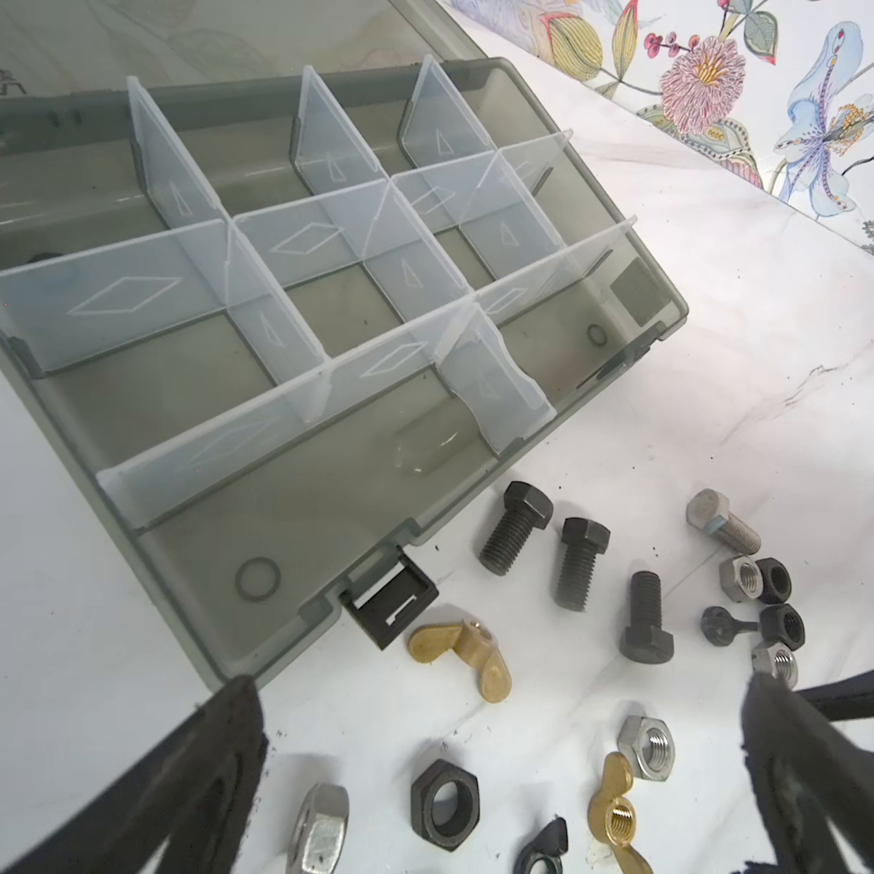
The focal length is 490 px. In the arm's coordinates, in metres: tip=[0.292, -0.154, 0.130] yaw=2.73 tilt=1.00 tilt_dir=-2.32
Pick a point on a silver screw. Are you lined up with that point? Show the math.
Silver screw: pixel (722, 521)
Spot straight below the gripper: (356, 695)
Error right in the picture ≈ 0.204 m
Error up in the picture ≈ 0.083 m
Picture right, in the arm's axes = (cos(yaw), sin(yaw)) = (cos(2.73), sin(2.73)) = (-0.916, 0.400)
Picture up, in the arm's axes = (-sin(yaw), cos(yaw)) = (-0.400, -0.916)
Move = error right · picture right + error up · picture up = 0.204 · (-0.916, 0.400) + 0.083 · (-0.400, -0.916) = (-0.220, 0.006) m
Target = tip + move = (0.292, -0.154) + (-0.220, 0.006) = (0.072, -0.148) m
Length of the move = √((-0.220)² + 0.006²) = 0.220 m
Lined up (within 0.02 m)? 0.220 ≥ 0.02, so no
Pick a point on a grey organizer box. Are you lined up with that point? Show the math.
Grey organizer box: pixel (235, 514)
Spot straight below the gripper: (356, 695)
Error right in the picture ≈ -0.055 m
Error up in the picture ≈ 0.061 m
Picture right, in the arm's axes = (cos(yaw), sin(yaw)) = (cos(2.73), sin(2.73)) = (-0.916, 0.400)
Picture up, in the arm's axes = (-sin(yaw), cos(yaw)) = (-0.400, -0.916)
Move = error right · picture right + error up · picture up = -0.055 · (-0.916, 0.400) + 0.061 · (-0.400, -0.916) = (0.026, -0.078) m
Target = tip + move = (0.292, -0.154) + (0.026, -0.078) = (0.318, -0.232) m
Length of the move = √(0.026² + (-0.078)²) = 0.082 m
Lined up (within 0.02 m)? 0.082 ≥ 0.02, so no
